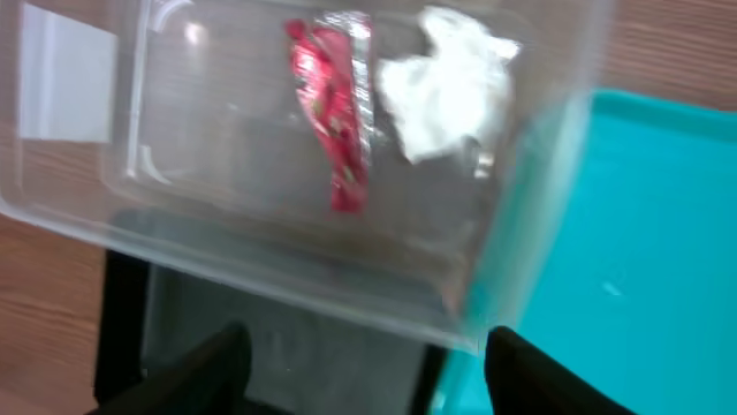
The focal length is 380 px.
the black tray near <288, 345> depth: 315 mm
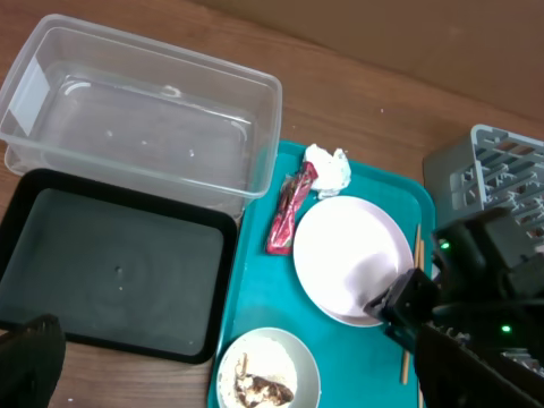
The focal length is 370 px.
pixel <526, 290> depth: 317 mm
